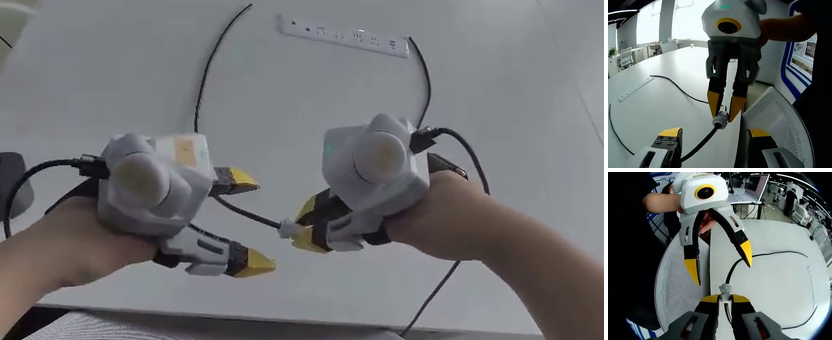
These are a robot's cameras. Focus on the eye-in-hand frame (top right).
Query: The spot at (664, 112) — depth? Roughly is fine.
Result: 0.30 meters
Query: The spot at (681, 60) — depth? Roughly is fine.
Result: 0.91 meters
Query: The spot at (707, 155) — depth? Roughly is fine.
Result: 0.19 meters
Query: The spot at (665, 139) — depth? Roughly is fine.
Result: 0.06 meters
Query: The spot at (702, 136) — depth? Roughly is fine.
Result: 0.25 meters
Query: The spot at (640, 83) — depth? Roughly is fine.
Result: 0.43 meters
